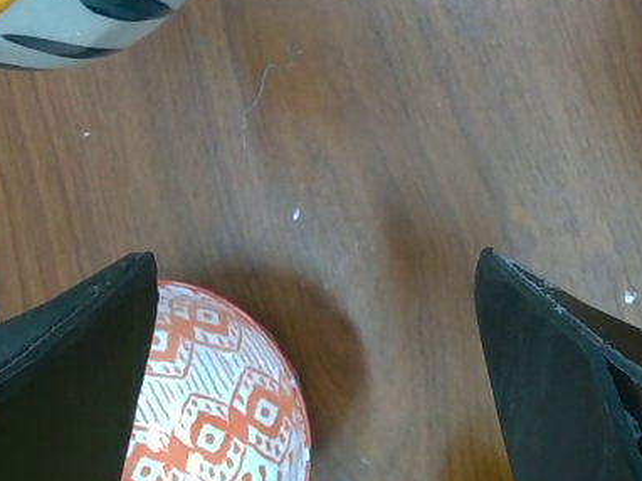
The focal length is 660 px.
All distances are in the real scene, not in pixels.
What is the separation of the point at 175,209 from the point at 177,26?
0.09 m

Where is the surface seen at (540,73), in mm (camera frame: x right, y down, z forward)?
(90, -69, 268)

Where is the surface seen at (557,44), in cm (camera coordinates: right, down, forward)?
(9.7, -8.1, 26.6)

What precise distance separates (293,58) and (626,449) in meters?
0.24

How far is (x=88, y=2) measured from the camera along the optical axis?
0.366ft

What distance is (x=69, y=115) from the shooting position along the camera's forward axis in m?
0.32

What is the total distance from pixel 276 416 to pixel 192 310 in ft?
0.16

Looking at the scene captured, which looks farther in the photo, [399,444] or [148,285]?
[399,444]

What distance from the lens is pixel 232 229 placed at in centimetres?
29.9

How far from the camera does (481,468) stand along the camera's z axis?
280 mm

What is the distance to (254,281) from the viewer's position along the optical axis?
0.30m

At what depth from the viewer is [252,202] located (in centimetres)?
29.7

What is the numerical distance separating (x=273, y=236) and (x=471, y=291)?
0.291ft

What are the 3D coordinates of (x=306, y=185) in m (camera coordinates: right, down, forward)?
(-0.006, -0.024, 0.291)

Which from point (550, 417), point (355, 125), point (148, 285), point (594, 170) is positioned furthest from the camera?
point (355, 125)

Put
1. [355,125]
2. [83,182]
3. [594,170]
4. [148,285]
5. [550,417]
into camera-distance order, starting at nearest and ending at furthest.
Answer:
[550,417], [148,285], [594,170], [355,125], [83,182]

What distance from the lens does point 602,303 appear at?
0.27 m

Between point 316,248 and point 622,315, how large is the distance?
0.418 ft

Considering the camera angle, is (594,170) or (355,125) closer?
(594,170)

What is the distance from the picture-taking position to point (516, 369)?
0.391ft

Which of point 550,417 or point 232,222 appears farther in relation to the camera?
point 232,222

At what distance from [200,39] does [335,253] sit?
0.12 metres

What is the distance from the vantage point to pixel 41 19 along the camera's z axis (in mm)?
111
